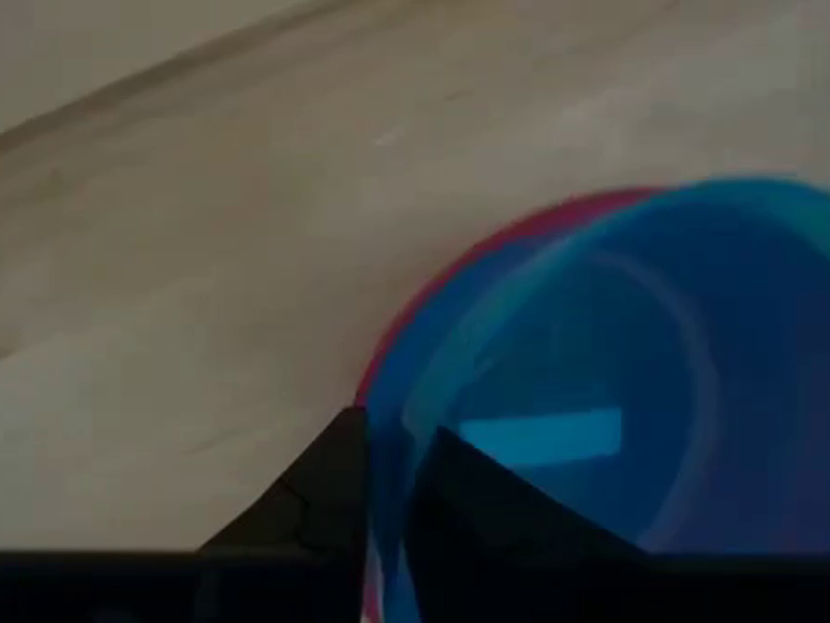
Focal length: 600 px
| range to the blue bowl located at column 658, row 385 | 134 mm |
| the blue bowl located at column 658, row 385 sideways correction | 64 mm to the right |
